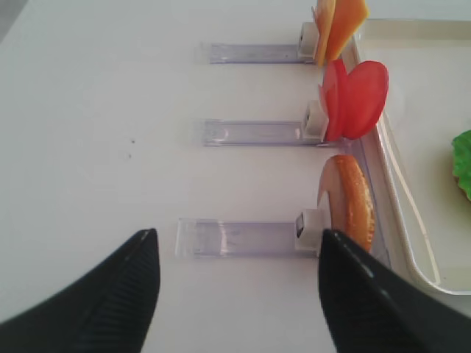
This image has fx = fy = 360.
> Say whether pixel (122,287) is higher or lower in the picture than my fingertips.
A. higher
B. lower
B. lower
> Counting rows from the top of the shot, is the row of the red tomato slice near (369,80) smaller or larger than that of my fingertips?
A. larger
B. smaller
B. smaller
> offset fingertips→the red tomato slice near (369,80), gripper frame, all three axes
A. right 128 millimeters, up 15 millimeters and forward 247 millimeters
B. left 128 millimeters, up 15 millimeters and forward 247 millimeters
A. right 128 millimeters, up 15 millimeters and forward 247 millimeters
